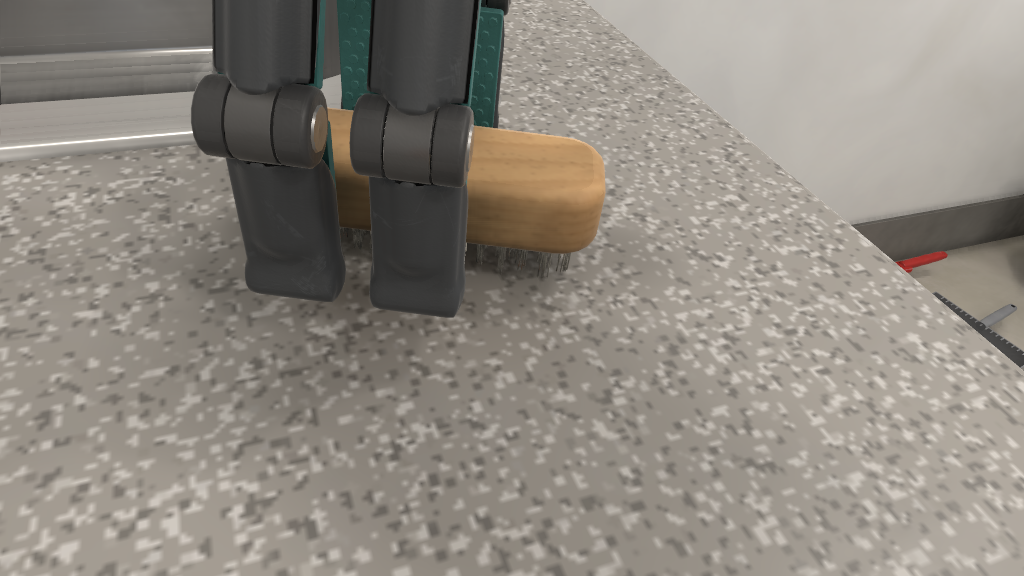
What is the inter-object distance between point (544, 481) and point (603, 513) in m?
0.014

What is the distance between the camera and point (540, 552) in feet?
0.465

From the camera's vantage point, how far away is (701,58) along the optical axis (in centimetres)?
118.3

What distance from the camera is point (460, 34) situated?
0.129 meters

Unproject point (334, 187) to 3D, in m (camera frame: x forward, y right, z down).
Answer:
(0.155, -0.040, -0.022)

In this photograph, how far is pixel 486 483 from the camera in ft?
0.501

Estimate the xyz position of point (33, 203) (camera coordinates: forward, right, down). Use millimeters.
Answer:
(211, -145, -26)

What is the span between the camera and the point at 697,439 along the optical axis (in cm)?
16.8

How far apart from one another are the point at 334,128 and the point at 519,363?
8.4cm

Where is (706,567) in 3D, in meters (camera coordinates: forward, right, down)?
(0.143, 0.040, 0.057)

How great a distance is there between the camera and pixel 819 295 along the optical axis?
21.4 cm

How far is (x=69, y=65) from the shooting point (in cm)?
63.9

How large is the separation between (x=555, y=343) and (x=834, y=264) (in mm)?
104

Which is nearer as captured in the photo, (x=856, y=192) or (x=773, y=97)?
(x=773, y=97)

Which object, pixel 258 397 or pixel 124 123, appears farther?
pixel 124 123

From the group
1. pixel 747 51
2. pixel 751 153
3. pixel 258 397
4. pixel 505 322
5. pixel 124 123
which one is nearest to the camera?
pixel 258 397

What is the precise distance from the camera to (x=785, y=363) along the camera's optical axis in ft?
0.624

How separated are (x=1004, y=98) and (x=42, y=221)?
6.152ft

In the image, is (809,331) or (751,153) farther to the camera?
(751,153)

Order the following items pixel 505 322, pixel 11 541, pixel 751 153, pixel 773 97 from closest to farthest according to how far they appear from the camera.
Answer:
1. pixel 11 541
2. pixel 505 322
3. pixel 751 153
4. pixel 773 97

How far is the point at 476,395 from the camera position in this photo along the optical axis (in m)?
0.171

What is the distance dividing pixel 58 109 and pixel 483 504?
0.216 metres

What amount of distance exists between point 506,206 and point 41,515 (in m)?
0.122
